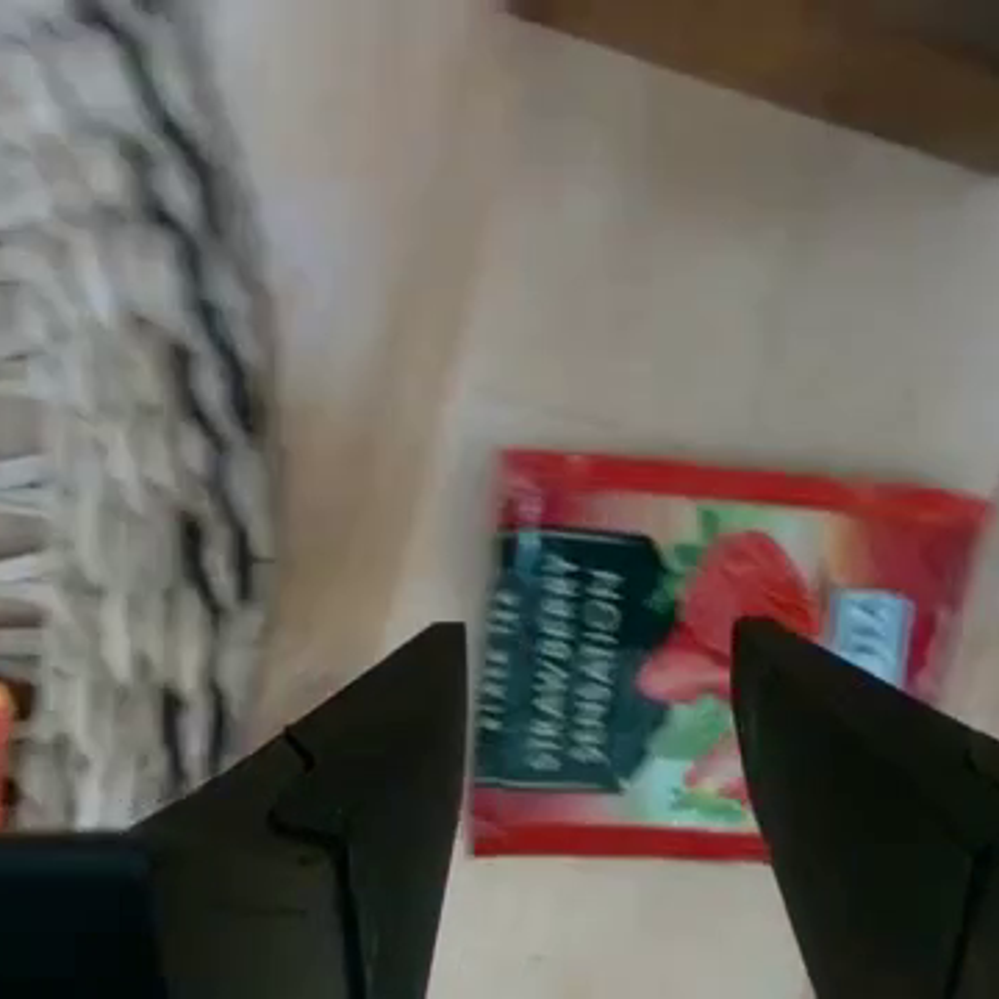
Prompt: Relative to the gripper's current aim, how far over and up or down is the red strawberry sachet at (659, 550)?
Response: right: 0.010 meters; up: 0.002 meters

Prompt: From where this photo was taken, how far away is the red strawberry sachet?
Response: 0.137 meters

